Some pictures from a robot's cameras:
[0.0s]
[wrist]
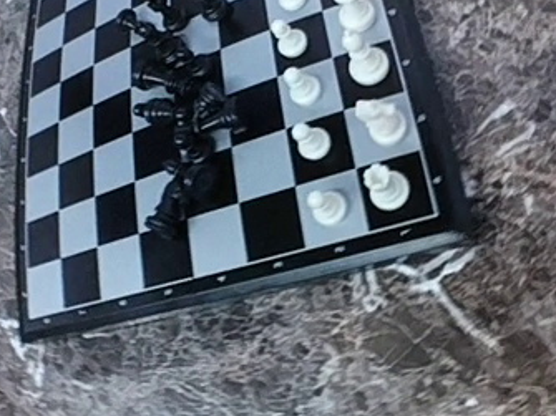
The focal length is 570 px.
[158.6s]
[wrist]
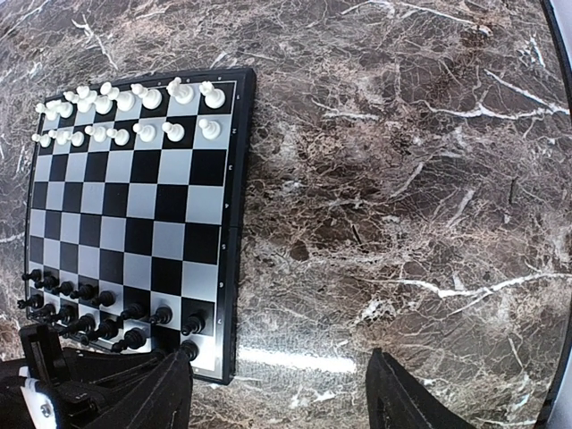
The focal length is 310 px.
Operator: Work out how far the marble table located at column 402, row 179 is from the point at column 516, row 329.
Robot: ~7.4 inches
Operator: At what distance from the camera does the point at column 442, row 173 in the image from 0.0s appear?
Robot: Estimated at 9.9 inches.
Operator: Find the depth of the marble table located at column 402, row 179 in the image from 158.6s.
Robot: Looks like 9.6 inches.
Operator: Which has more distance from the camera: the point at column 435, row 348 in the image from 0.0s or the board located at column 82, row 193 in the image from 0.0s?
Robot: The board located at column 82, row 193 in the image from 0.0s, by depth.
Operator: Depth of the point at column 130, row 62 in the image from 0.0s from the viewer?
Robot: The depth is 13.8 inches.
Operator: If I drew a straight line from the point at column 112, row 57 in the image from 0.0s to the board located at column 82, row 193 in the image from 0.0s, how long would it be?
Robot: Approximately 3.6 inches.
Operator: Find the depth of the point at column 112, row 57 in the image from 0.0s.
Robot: It's roughly 14.1 inches from the lens.
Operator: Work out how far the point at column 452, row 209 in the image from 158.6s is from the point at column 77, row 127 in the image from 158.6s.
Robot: Close to 15.2 inches.
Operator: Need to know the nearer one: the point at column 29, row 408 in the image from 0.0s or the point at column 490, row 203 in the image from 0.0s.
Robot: The point at column 490, row 203 in the image from 0.0s is closer.
